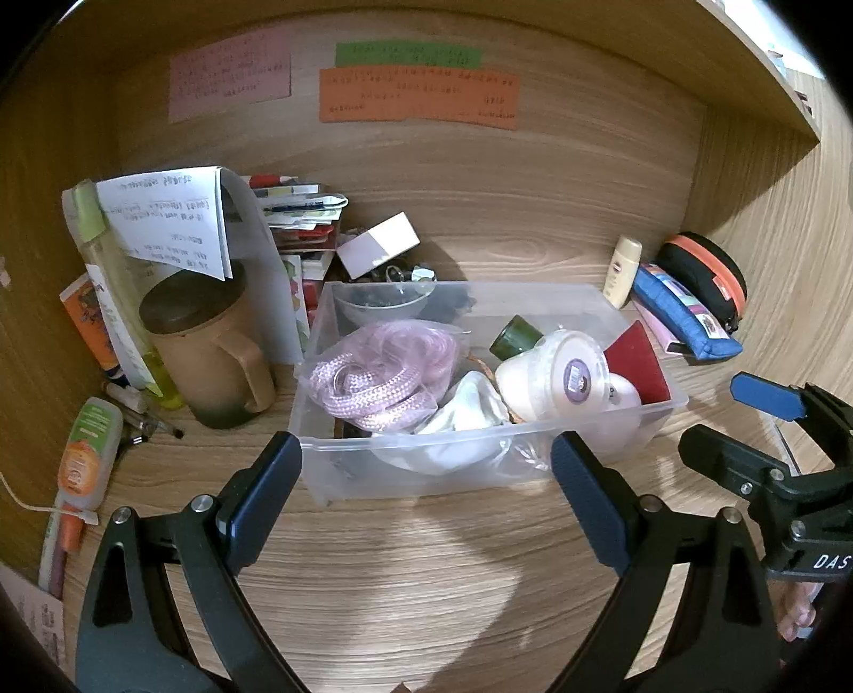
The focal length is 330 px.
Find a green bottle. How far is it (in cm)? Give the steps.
Location: (514, 336)
Edges: (499, 360), (530, 324)
Apparent size = √((530 − 499)² + (360 − 324)²) = 48 px
Actual size ≈ 4.3 cm
Distance = focal length × actual size ÷ apparent size = 330 × 4.3 ÷ 48 = 29.6 cm
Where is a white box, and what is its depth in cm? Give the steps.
Location: (378, 246)
Edges: (343, 264), (412, 226)
Apparent size = √((412 − 343)² + (264 − 226)²) = 79 px
Actual size ≈ 7.6 cm
Distance = focal length × actual size ÷ apparent size = 330 × 7.6 ÷ 79 = 31.7 cm
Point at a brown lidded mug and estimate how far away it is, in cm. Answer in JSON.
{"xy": [208, 352], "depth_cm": 19.6}
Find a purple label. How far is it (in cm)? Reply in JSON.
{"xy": [578, 380], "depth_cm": 20.4}
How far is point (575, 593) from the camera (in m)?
0.156
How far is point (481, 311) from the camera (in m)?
0.327
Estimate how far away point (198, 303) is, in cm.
19.0
